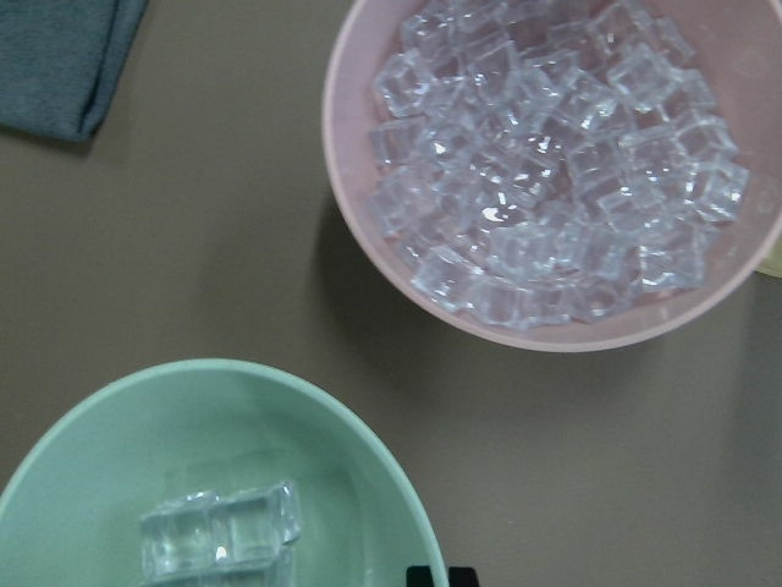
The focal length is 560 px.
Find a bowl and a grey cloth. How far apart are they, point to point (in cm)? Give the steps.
Bowl: at (177, 428), depth ≈ 19.5 cm
Grey cloth: at (64, 48), depth ≈ 34.5 cm
Offset across the image ≈ 23.4 cm
Depth offset = 34.5 − 19.5 = 15.0 cm
Distance = √(offset across the image² + depth offset²) = √(23.4² + 15.0²) = 27.8 cm
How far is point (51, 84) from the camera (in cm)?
34.1
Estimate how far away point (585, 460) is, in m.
0.32
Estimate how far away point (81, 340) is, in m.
0.34
